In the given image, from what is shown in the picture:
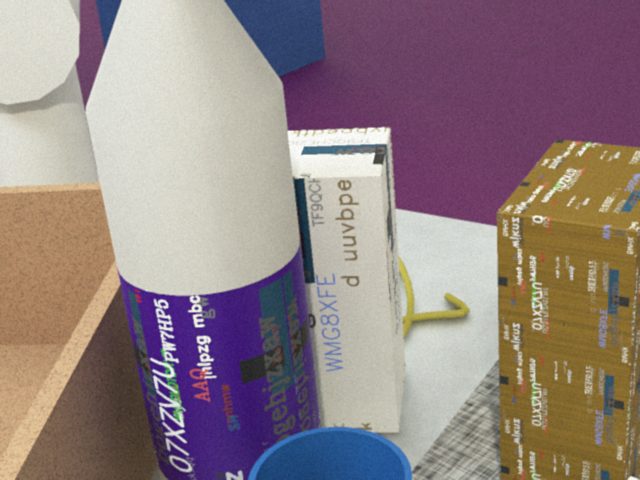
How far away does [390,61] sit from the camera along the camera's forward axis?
3.581 meters

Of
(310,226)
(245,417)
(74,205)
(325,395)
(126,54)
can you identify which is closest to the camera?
(126,54)

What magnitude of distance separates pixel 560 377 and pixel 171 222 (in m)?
0.206

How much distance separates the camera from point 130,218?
451mm

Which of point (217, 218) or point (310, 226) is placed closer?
point (217, 218)

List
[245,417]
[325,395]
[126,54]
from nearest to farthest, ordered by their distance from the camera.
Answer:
[126,54] → [245,417] → [325,395]

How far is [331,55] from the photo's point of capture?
12.160ft

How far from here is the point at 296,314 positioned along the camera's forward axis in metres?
0.492

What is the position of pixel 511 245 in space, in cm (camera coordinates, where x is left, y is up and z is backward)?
(-9.0, -0.3, -48.6)

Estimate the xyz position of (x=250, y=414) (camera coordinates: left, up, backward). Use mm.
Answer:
(33, -83, -491)

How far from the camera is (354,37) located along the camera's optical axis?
388.3 cm

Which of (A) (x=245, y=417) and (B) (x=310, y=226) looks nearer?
(A) (x=245, y=417)

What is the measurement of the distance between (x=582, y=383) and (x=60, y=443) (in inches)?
9.71

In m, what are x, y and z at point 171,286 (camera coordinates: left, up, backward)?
(0.066, -0.021, -0.458)

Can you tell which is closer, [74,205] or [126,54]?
[126,54]

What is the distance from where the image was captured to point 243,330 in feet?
1.544

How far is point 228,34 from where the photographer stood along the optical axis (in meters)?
0.436

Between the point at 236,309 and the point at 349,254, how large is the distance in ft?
0.354

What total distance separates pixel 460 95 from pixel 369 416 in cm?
269.4

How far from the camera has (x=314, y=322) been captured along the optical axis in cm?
57.9

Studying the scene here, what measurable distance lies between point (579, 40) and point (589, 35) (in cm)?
6.6

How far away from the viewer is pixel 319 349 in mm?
587

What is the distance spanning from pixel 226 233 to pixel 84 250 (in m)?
0.267
